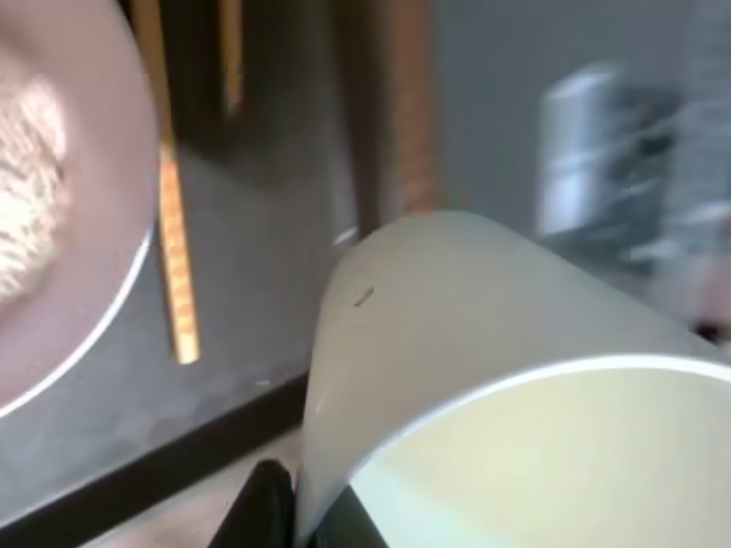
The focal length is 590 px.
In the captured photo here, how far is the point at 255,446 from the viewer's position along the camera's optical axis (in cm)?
23.3

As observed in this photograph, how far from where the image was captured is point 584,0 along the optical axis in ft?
0.583

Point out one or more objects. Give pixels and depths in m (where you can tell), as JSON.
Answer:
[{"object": "small white cup", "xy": [519, 410]}, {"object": "cream-white bowl", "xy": [18, 363], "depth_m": 0.125}]

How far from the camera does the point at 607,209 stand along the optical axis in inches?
8.39

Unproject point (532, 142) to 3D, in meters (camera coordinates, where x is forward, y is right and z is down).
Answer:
(0.208, 0.056, -0.045)

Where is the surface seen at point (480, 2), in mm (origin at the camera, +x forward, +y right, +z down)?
(201, 37, -90)

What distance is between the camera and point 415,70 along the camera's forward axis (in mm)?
224

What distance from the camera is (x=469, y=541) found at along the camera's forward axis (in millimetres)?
120

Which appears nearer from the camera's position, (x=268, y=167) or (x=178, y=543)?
(x=268, y=167)

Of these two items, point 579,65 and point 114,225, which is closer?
point 114,225

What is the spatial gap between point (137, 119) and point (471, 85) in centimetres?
13.1

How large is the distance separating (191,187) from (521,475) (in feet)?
0.408

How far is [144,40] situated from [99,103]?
0.035 m

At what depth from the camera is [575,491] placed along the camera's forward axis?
11.7 cm

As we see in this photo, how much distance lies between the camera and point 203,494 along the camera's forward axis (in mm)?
230

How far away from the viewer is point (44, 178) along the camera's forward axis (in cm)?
13.6

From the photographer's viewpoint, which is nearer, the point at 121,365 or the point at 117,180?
the point at 117,180

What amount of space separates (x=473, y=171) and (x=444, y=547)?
149 mm
